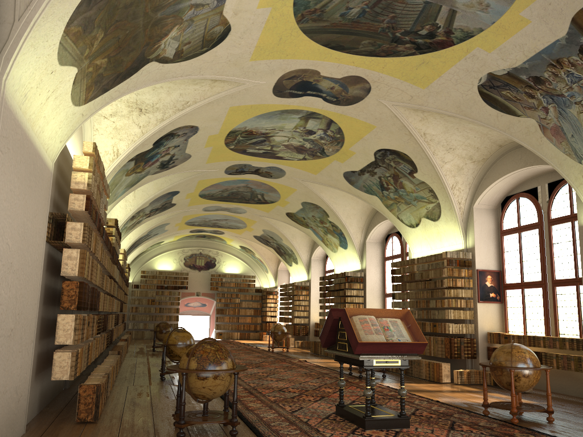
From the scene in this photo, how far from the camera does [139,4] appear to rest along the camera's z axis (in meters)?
7.03

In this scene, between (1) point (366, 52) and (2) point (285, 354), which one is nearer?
(1) point (366, 52)

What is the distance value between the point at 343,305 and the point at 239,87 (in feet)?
42.8

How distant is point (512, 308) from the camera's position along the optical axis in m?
14.9

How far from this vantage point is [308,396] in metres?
11.4

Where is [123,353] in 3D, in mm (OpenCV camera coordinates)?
(-6176, 4573, 18532)

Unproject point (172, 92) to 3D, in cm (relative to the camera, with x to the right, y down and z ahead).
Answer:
(-277, -318, 1180)

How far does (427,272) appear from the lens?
16.1m

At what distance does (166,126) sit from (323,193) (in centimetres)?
970

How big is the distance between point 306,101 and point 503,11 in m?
5.66

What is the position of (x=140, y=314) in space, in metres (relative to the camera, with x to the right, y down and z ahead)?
(-10.75, 6.14, 35.89)

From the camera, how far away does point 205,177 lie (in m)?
20.4

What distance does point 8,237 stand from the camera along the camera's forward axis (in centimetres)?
592

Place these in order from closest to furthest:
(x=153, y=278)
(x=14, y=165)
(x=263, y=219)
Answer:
1. (x=14, y=165)
2. (x=263, y=219)
3. (x=153, y=278)

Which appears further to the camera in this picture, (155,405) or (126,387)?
(126,387)

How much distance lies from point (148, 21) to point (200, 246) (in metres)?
31.7

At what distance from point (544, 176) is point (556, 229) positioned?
61.4 inches

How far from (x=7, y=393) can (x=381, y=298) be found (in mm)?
18123

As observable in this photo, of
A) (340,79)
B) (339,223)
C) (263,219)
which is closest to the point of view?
(340,79)

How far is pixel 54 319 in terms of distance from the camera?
9973 mm

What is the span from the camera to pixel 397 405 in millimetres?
10503

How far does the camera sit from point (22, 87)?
231 inches

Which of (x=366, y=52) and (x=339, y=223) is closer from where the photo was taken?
(x=366, y=52)
